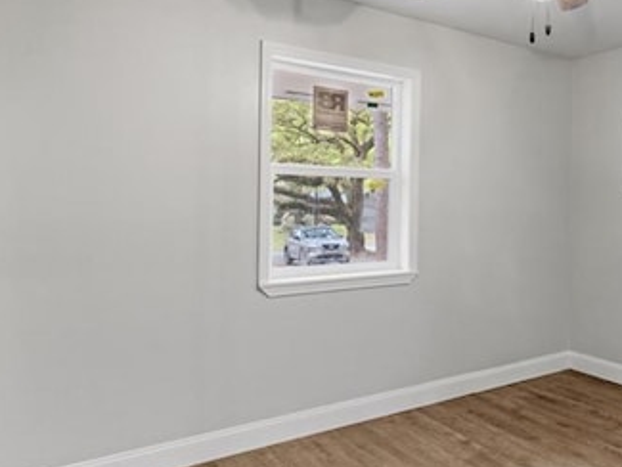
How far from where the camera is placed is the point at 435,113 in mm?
3639

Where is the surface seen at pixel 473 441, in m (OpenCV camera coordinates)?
(0.90, 1.14, 3.09)

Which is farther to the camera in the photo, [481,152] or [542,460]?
[481,152]

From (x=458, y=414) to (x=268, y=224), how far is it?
1647 millimetres

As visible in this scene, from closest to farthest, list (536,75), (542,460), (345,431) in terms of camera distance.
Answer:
(542,460) → (345,431) → (536,75)

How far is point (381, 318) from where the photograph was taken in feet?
11.5

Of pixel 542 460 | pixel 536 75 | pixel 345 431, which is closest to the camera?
pixel 542 460

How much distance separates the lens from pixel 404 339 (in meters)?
3.60

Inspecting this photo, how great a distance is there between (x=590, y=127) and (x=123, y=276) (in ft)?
11.0

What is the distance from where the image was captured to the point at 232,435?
3.11 m

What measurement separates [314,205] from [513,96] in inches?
67.6

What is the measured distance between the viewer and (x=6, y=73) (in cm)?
262

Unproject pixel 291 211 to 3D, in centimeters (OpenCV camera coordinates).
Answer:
(-9, -13, 337)

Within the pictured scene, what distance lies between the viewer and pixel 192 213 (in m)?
2.98

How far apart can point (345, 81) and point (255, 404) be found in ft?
6.24

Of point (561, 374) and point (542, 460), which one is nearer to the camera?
point (542, 460)

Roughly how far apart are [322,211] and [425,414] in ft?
4.59

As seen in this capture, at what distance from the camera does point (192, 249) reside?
118 inches

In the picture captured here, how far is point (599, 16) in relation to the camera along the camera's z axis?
3.17 m

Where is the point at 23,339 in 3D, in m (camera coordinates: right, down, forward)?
(-1.16, 0.44, 2.70)

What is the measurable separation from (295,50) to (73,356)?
1.84m

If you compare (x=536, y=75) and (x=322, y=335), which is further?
(x=536, y=75)

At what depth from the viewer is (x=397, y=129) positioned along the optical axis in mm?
3603
